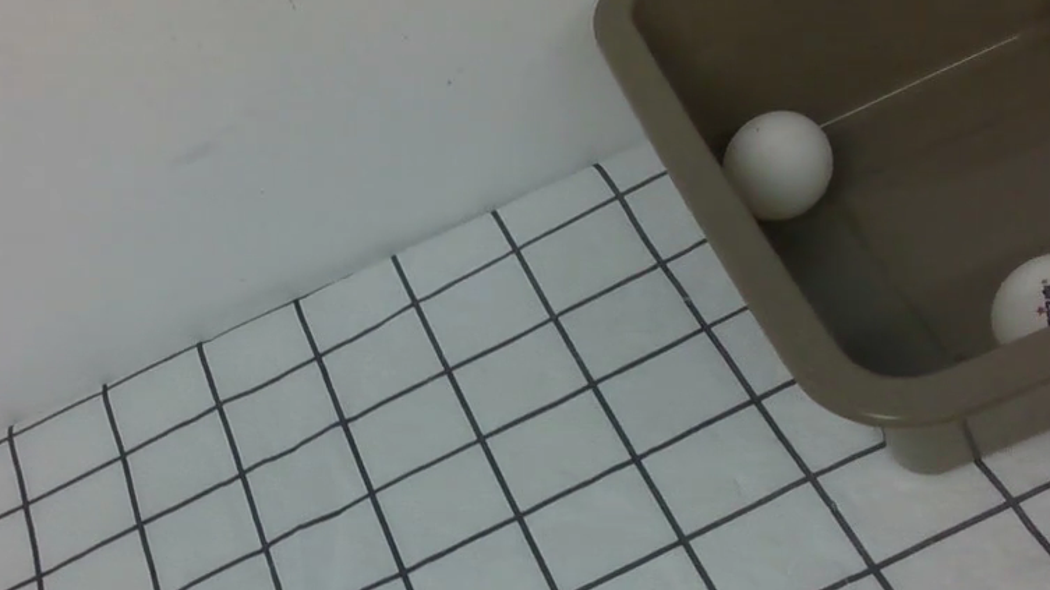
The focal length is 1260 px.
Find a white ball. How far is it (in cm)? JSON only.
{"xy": [780, 151], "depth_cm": 47.1}
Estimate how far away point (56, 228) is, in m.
0.505
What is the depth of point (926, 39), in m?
0.501
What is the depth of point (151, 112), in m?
0.475
